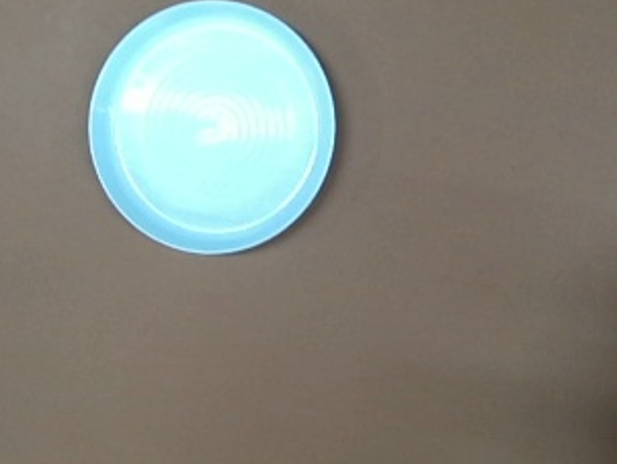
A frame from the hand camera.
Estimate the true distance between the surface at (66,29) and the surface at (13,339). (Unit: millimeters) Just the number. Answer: 247
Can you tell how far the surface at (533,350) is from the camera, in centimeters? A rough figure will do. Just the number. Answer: 59
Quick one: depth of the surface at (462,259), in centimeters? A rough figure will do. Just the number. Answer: 59
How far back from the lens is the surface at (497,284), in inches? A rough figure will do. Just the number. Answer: 23
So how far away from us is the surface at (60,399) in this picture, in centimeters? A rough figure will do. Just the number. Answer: 63
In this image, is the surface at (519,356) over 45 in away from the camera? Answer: No.
